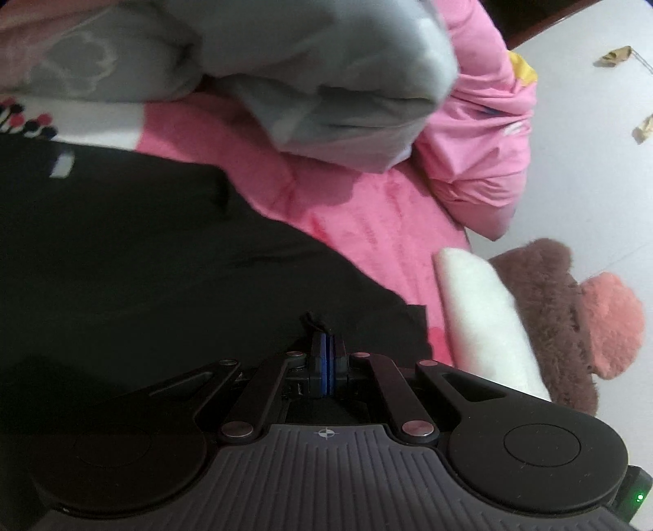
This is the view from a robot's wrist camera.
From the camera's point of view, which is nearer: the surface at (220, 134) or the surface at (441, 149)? the surface at (220, 134)
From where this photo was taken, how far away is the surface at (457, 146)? 13.7 inches
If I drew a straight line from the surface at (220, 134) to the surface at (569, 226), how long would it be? 48.5 inches
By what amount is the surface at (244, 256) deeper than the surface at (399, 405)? 3.0 inches
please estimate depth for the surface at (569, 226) 34.9 inches
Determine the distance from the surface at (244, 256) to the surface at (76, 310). 3.3 inches
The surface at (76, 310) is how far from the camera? 3.3 inches
